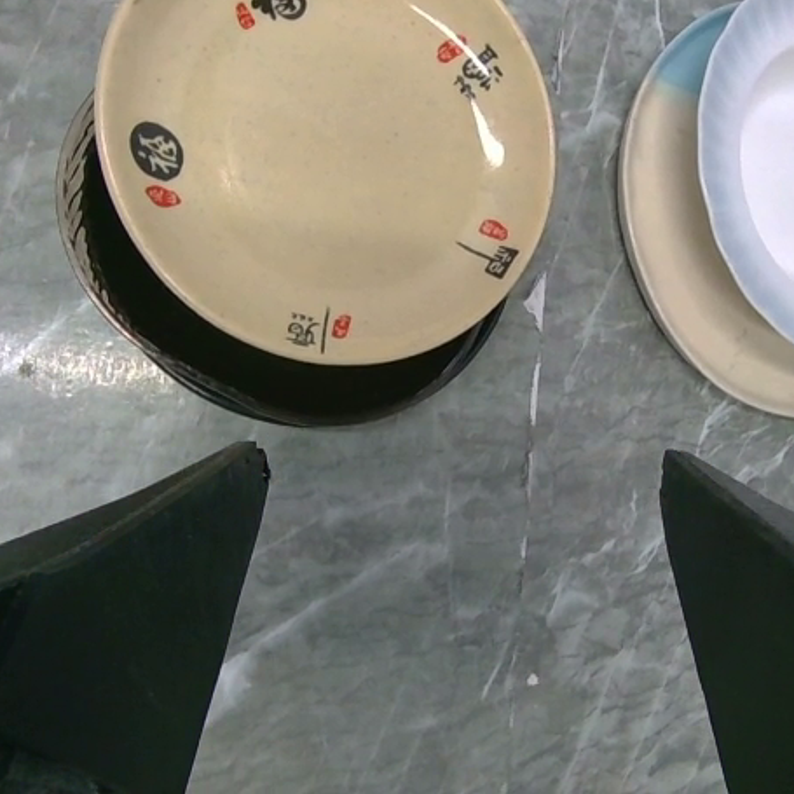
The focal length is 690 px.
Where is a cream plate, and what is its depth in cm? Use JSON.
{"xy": [327, 131], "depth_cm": 24.2}
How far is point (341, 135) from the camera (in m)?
0.244
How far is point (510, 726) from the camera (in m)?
0.284
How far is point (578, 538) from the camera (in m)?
0.300
